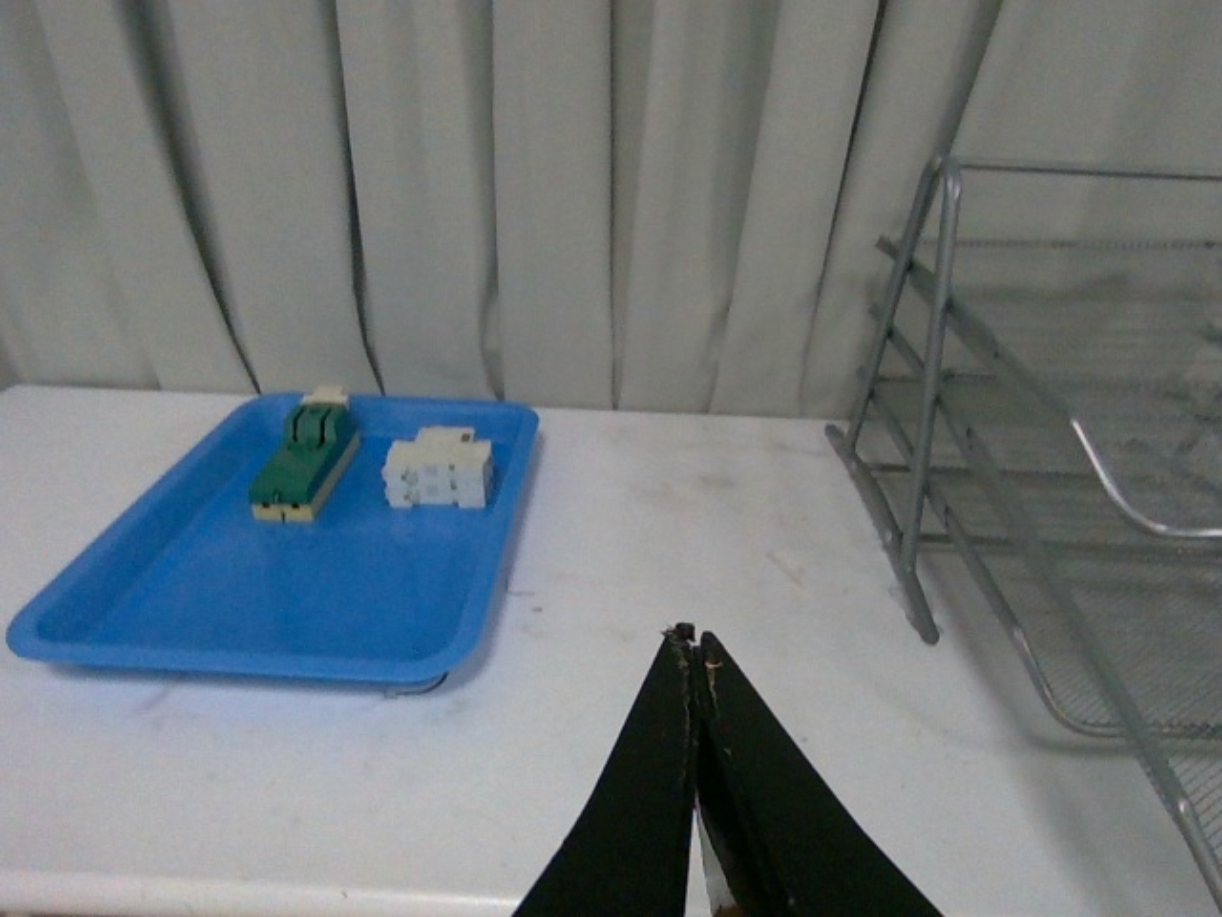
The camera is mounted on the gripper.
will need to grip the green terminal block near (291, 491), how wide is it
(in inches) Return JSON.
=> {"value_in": 2.1}
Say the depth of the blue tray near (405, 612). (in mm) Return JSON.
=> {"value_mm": 485}
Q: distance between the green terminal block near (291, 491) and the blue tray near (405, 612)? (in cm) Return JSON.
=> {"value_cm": 14.4}
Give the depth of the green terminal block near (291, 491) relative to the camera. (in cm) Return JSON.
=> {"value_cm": 55.3}
